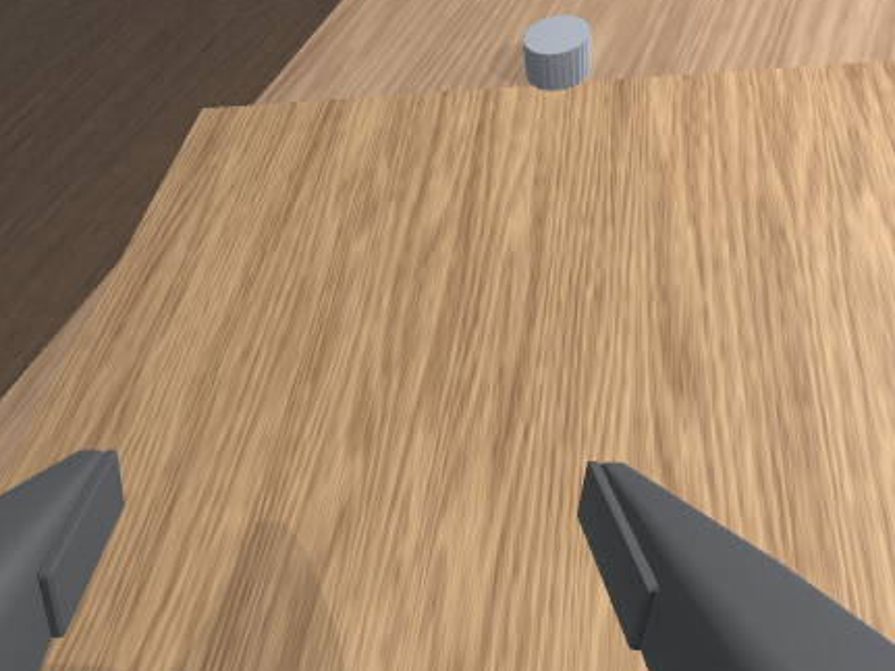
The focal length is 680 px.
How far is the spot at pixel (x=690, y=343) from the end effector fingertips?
15.8 cm
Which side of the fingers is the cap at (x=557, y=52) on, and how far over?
8.9 cm right
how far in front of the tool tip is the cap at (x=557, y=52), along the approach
23.0 cm
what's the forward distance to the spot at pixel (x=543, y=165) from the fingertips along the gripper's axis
19.8 cm
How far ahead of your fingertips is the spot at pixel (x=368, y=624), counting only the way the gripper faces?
5.0 cm
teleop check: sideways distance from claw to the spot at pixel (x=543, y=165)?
7.9 cm right
